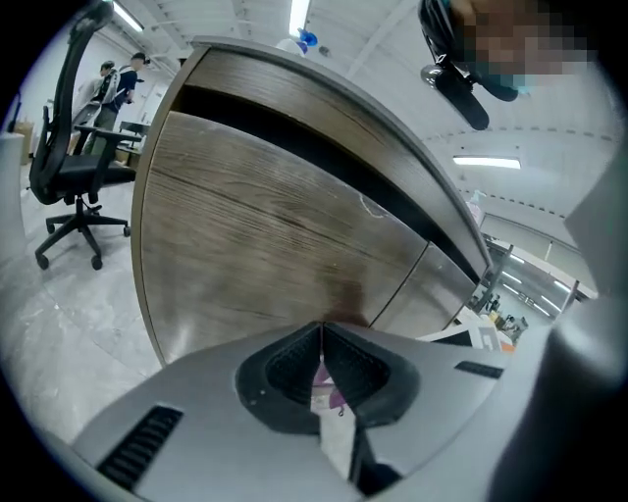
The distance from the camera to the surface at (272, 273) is 16.2 centimeters.
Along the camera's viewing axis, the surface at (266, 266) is 15.7 centimeters out.
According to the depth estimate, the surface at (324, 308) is 20.1 centimeters from the camera.
